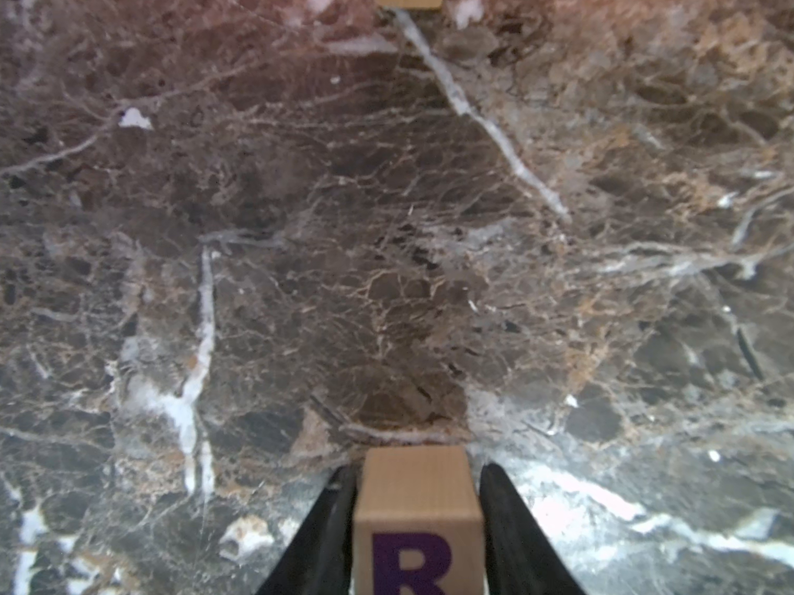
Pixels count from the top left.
<question>From the camera, how far is the letter block near (417,498)? Round it. Reply in plain English.</question>
<answer>8 cm.</answer>
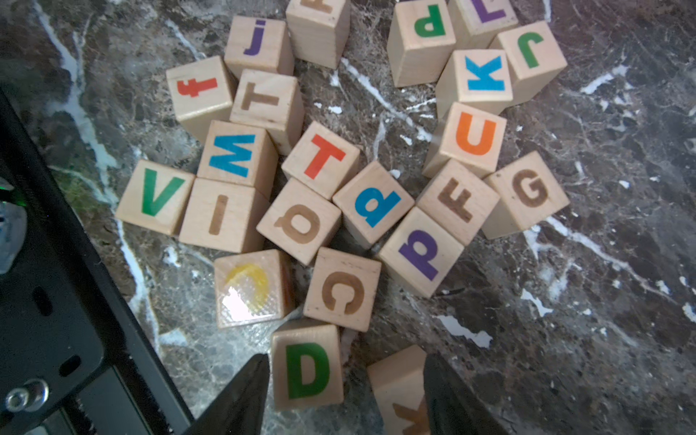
<question>From the camera, how far is the brown letter near (401,391)? Round it. Reply in plain English.</question>
<answer>10 cm.</answer>
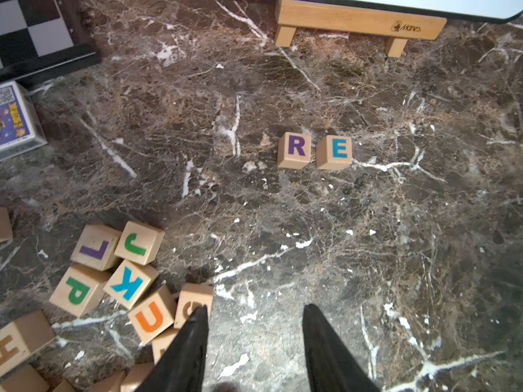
<question>From the camera, how far is the wooden easel near (358,20)? Round it. Reply in plain English.</question>
<answer>24 cm.</answer>
